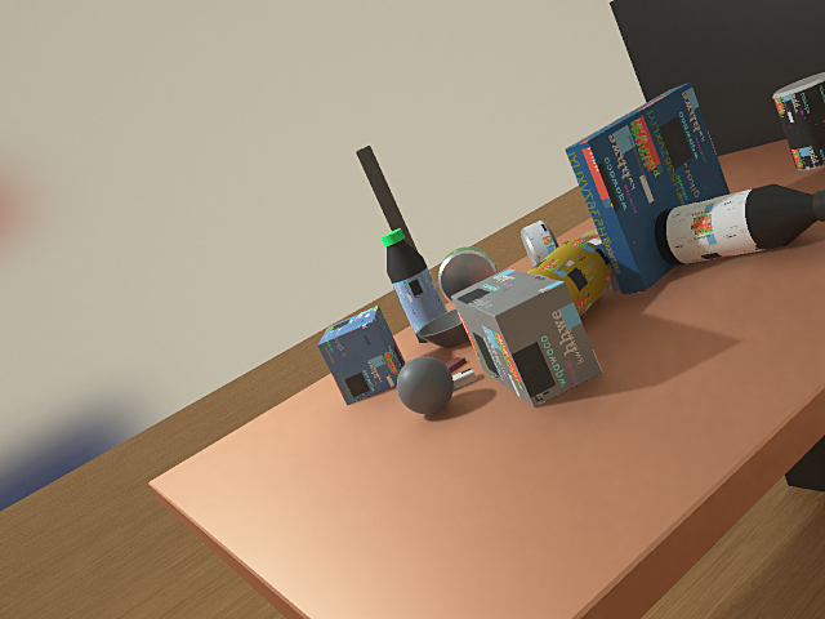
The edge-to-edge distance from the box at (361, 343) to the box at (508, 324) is 127 millimetres.
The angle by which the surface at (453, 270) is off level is 90 degrees.
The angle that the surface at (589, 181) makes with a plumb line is 0 degrees.
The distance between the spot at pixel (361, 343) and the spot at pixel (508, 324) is 285 millimetres.
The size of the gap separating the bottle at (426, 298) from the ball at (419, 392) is 239 millimetres.
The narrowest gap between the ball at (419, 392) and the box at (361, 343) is 117 millimetres.
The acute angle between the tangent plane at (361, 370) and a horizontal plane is 90 degrees.
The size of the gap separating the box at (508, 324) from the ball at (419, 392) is 39 millimetres.
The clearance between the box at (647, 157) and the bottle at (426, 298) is 258 millimetres.
